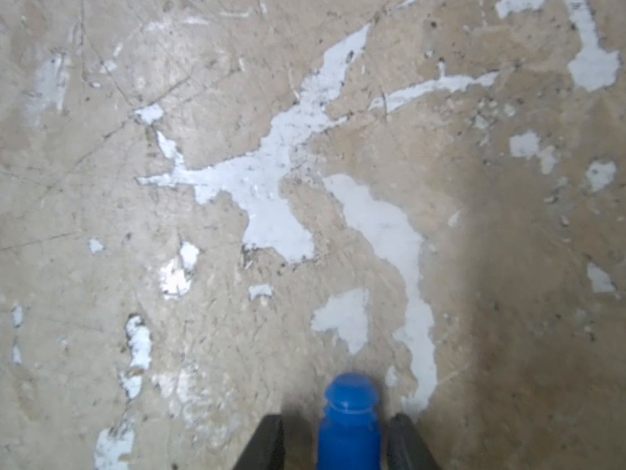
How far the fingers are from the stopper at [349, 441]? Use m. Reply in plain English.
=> The distance from the fingertips to the stopper at [349, 441] is 0.009 metres.
